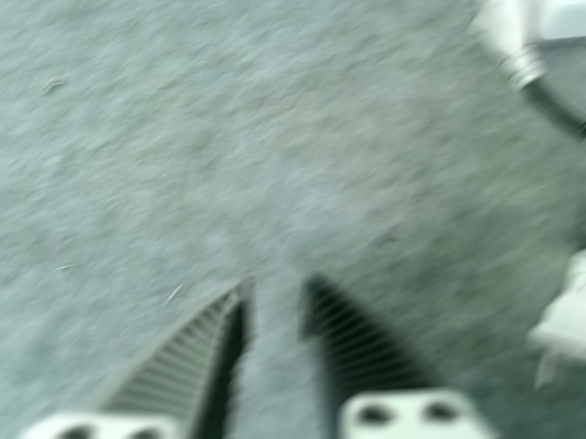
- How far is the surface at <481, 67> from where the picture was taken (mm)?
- 163 mm.
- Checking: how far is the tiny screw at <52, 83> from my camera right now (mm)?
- 194 mm.
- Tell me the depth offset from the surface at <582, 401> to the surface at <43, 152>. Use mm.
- 54 mm.
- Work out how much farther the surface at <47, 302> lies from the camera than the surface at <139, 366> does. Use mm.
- 77 mm.
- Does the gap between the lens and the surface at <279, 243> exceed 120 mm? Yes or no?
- Yes.
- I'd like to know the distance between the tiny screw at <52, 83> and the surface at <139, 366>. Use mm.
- 160 mm.
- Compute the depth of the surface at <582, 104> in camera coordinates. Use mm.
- 152 mm.
